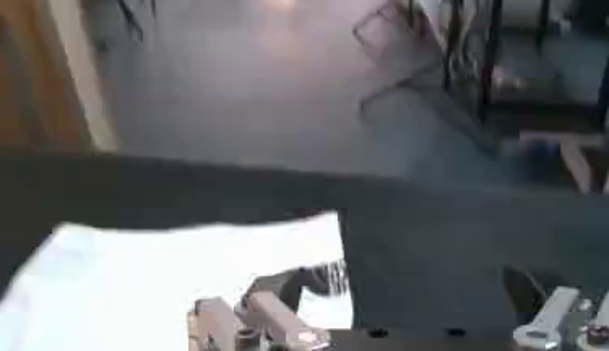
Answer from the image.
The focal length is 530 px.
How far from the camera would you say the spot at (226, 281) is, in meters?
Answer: 0.318 meters
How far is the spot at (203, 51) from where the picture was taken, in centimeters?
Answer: 302.1 centimeters
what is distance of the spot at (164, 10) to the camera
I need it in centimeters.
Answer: 370.7 centimeters
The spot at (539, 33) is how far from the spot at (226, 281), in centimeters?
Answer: 321.5 centimeters
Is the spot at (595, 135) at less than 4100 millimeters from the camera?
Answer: Yes
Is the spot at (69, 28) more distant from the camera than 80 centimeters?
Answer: Yes
